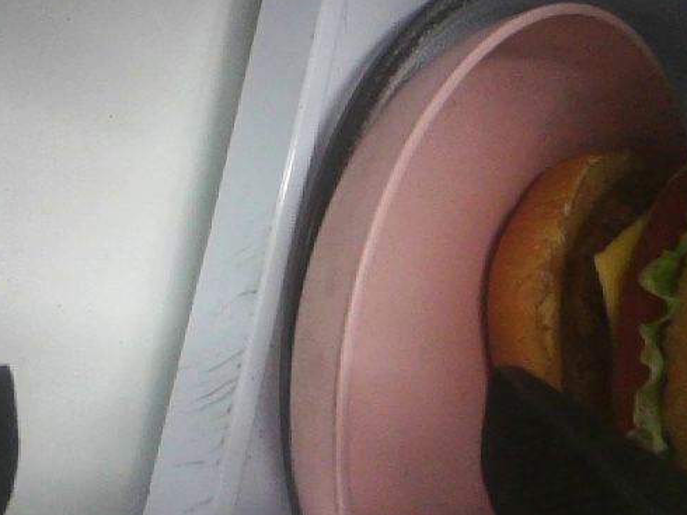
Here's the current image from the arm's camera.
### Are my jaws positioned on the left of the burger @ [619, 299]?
yes

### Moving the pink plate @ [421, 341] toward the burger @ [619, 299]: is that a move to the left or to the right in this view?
right

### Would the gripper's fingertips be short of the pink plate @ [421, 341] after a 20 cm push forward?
no

